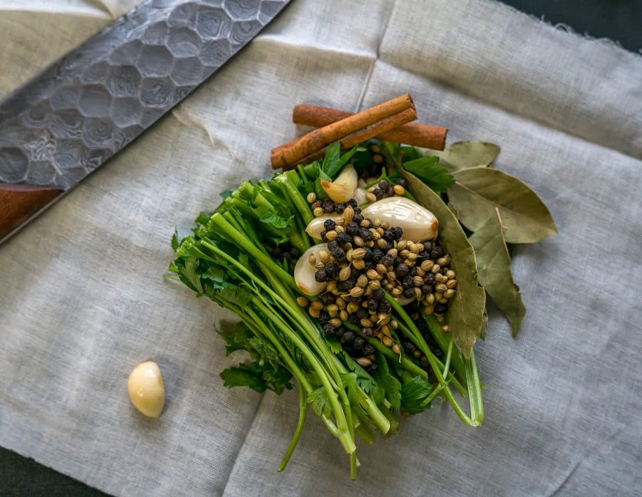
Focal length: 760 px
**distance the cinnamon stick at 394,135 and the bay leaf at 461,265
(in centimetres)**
7.5 cm

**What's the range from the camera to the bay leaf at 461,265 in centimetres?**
35.2 cm

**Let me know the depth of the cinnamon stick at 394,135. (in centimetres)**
37.9 cm

